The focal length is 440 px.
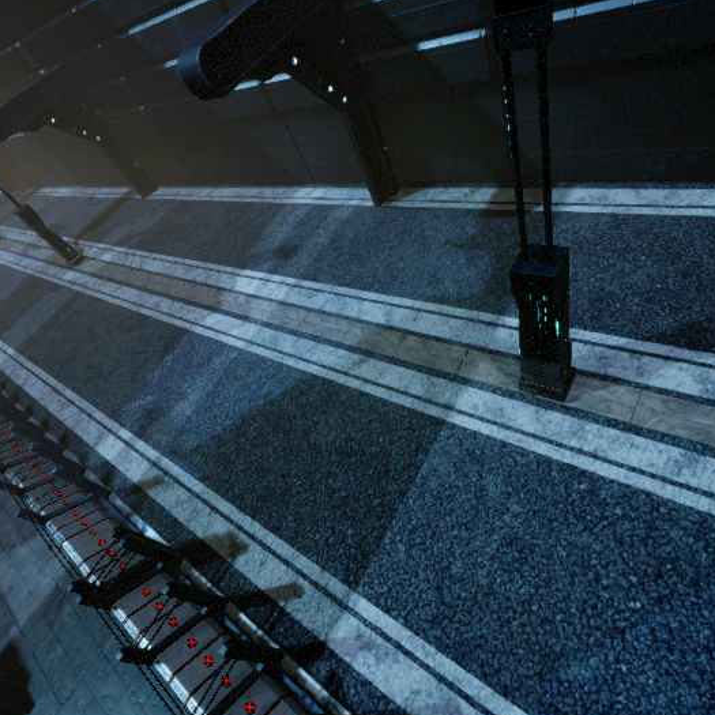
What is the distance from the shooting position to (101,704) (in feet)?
19.7

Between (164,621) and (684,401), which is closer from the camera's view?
(164,621)

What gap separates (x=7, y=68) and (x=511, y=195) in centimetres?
2037

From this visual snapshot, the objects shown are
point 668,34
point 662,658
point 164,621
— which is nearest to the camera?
point 662,658

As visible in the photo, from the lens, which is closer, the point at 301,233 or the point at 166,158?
the point at 301,233

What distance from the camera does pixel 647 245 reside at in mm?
7599

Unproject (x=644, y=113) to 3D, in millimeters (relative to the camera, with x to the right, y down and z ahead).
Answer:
(4791, -4079, 7616)

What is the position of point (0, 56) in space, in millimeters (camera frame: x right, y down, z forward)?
(-13848, -11648, 16442)

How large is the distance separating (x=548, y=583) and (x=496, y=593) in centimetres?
60

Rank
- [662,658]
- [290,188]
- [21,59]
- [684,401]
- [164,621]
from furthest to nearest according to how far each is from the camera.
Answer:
[21,59] → [290,188] → [684,401] → [164,621] → [662,658]

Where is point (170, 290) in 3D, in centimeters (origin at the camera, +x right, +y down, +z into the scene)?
(-548, -195, 1253)

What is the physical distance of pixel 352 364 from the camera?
27.3 ft

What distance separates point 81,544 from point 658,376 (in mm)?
9310

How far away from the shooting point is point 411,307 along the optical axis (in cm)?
867

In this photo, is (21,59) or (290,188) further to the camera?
(21,59)

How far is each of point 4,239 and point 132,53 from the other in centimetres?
1612

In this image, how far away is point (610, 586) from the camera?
16.2ft

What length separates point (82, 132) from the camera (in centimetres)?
1577

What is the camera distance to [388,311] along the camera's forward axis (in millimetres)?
8838

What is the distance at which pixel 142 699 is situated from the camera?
5872 mm

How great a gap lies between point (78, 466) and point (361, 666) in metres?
7.17

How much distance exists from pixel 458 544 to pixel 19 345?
50.5 feet

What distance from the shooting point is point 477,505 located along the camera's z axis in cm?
595
